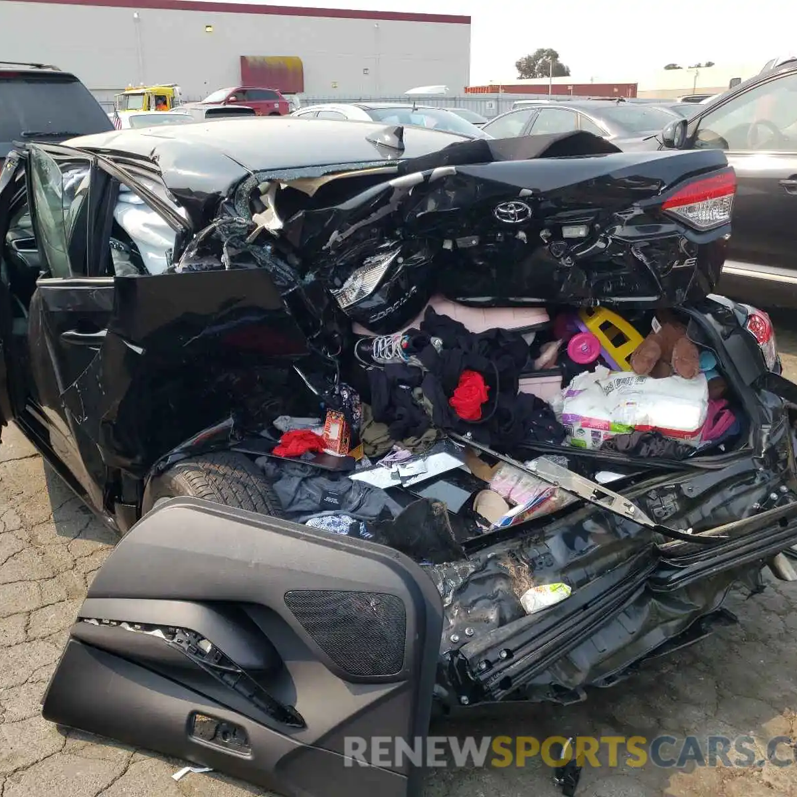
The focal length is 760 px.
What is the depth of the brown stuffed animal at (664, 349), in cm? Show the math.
Edge pixels: (630, 356), (699, 356)
Real span across the line of sight ~ 25.2 cm
Span in the image = 699 - 630 = 69 px
Depth = focal length * real span / span in the image = 760 * 25.2 / 69 = 277.6 cm
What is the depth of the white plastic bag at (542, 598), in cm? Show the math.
Edge pixels: (521, 606), (570, 586)
Real span across the line of sight ~ 14.1 cm
Span in the image = sqrt((570 - 521)**2 + (606 - 586)**2) = 53 px
Depth = focal length * real span / span in the image = 760 * 14.1 / 53 = 202.2 cm
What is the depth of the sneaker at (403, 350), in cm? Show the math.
Edge pixels: (354, 349), (440, 348)
Real span across the line of sight ~ 31.6 cm
Span in the image = sqrt((440 - 354)**2 + (349 - 348)**2) = 86 px
Depth = focal length * real span / span in the image = 760 * 31.6 / 86 = 279.3 cm
